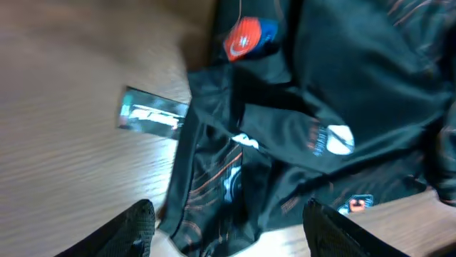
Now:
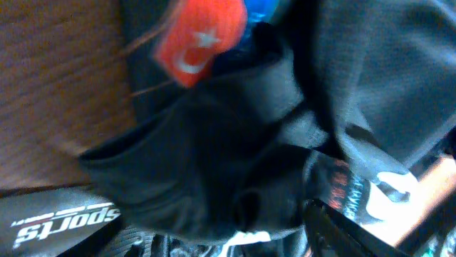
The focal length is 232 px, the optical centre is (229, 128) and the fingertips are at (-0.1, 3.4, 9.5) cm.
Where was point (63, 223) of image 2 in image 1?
[151, 115]
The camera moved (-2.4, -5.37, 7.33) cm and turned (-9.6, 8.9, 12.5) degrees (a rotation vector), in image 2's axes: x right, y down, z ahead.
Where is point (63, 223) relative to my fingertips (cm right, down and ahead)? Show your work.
Same point in image 1: (151, 115)
Lens distortion: small
Corrected for the turn = (151, 115) rotated by (9.6, -8.9, -12.5) degrees = (101, 96)
Parallax in y = 96 - 223 = -127 px
Pixels from centre = 96 - 128 = -32 px
Depth = (focal length × move down - pixels from centre × move ahead) / parallax = (232 × (-5.37) - (-32) × 7.33) / (-127) = (-1245.84 - (-234.56)) / (-127) = -1011.28 / (-127) = 8.0 cm
Right of the camera = (x - centre x) × depth / focal length = (63 - 229) × 8.0 / 232 = -5.7 cm
Down from the camera = (y - centre y) × depth / focal length = (223 - 128) × 8.0 / 232 = 3.3 cm
From the fingertips = (right, down, depth) - fingertips = (-5.7, 3.3, 8.0) - (-0.1, 3.4, 9.5) = (-5.6, -0.1, -1.5) cm
Would the fingertips close on that exact spot? no
